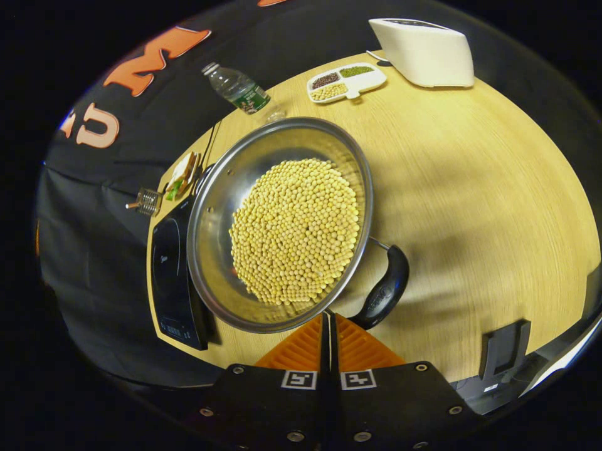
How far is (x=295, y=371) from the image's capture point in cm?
6.3

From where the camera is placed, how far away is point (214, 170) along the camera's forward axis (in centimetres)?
28.9

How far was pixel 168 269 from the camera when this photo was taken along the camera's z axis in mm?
332

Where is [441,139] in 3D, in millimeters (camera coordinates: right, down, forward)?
(174, -128, 187)

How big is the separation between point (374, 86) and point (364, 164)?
0.851 ft

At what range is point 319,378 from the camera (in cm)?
5.8

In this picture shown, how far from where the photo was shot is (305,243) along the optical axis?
0.226 m

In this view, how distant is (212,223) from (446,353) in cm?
37.2

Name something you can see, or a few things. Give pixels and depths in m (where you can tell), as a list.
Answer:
- pot (219, 251): 0.297 m
- glossy dark plastic-looking handle (387, 289)
- matt wood-grain table (476, 206): 0.150 m
- glossy black induction cooktop (167, 275): 0.333 m

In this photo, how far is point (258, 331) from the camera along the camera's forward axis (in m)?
0.168

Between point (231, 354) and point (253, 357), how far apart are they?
53 millimetres

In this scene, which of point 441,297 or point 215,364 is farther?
point 215,364

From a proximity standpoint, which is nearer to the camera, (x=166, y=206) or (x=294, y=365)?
(x=294, y=365)

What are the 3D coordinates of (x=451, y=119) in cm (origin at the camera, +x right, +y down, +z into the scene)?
(20.2, -17.3, 18.2)

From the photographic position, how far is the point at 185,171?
18.34 inches

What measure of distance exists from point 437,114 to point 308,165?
0.211 m

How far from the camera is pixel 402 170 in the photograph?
0.206m
